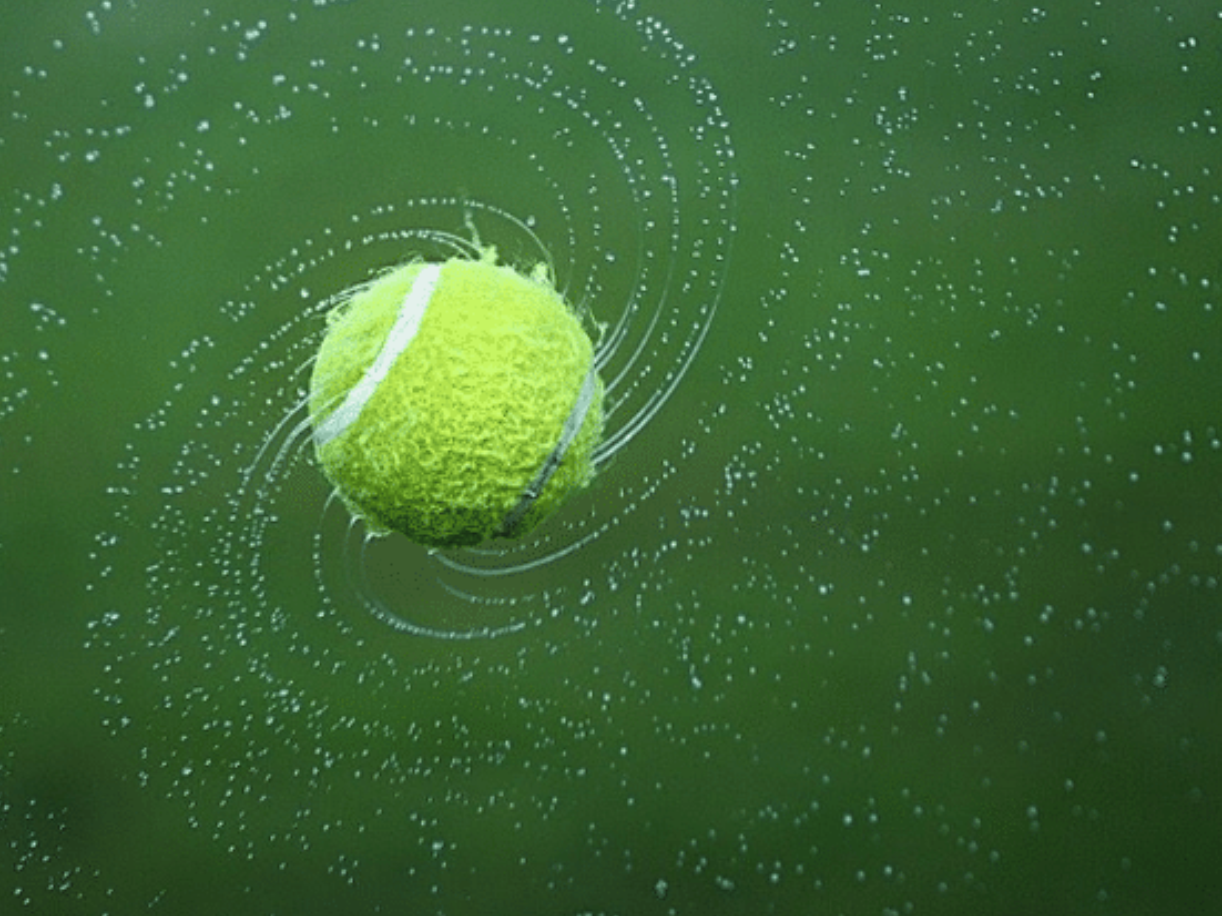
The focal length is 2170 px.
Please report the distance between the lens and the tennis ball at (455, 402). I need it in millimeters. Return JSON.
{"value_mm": 491}

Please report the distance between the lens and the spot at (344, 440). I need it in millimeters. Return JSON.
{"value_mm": 511}

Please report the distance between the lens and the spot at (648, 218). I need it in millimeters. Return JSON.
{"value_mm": 587}

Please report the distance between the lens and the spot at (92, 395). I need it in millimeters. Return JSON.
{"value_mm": 576}

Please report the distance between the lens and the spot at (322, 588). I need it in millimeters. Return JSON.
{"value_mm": 588}

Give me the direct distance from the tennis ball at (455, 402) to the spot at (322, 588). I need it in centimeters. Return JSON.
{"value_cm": 11.5}

